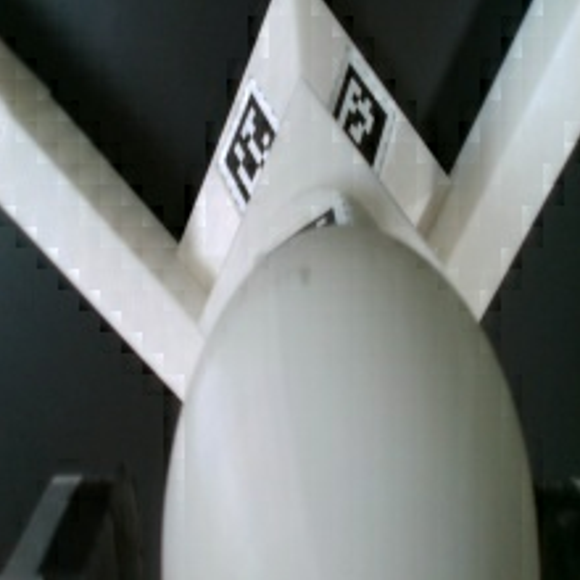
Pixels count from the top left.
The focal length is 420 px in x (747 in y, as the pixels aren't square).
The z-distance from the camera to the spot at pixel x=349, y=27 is seven inches.
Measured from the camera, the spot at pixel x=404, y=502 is two inches away.
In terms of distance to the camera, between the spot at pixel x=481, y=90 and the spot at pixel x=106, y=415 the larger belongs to the spot at pixel x=106, y=415.
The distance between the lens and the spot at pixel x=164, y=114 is seven inches.
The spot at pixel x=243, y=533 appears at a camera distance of two inches.
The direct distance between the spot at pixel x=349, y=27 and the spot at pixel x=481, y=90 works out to two inches.
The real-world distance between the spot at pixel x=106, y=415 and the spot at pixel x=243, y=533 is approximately seven inches.
